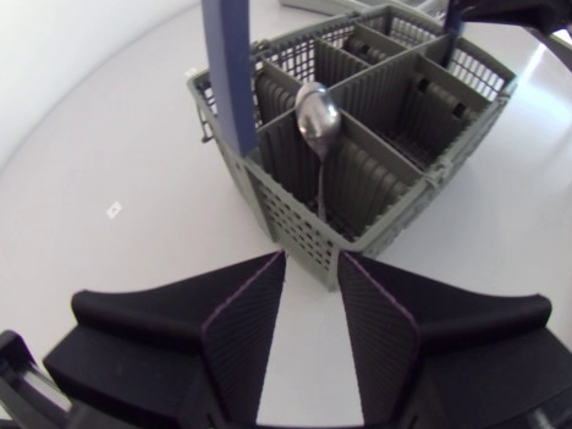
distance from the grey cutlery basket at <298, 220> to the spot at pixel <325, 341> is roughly 111 mm
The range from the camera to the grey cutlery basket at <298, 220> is 140 mm.
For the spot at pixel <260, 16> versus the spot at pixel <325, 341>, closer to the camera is the spot at pixel <325, 341>.
